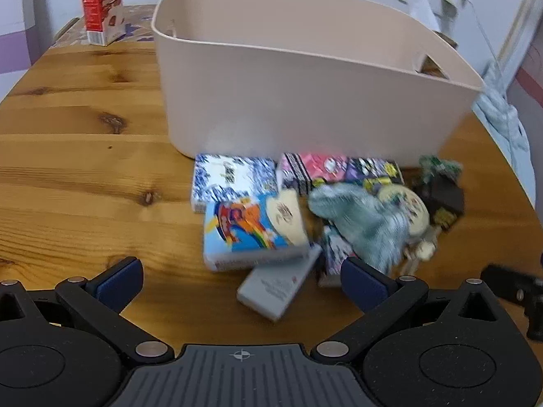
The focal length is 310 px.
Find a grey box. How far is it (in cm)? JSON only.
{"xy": [276, 287], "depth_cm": 18.7}
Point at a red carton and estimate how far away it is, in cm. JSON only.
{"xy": [101, 5], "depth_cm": 35.6}
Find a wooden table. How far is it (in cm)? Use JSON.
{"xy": [58, 164], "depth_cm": 25.2}
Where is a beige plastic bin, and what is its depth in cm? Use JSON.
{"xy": [305, 89], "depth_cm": 19.4}
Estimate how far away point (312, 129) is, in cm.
22.5
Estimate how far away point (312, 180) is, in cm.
23.9
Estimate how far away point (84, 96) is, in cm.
32.0
